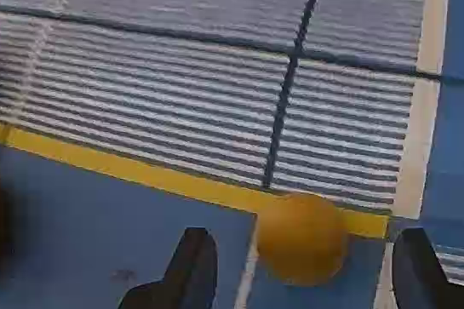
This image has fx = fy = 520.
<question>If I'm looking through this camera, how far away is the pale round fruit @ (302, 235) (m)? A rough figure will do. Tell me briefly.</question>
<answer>The camera is 0.12 m from the pale round fruit @ (302, 235).</answer>
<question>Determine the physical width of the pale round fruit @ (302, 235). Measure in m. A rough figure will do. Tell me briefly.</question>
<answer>About 0.02 m across.</answer>
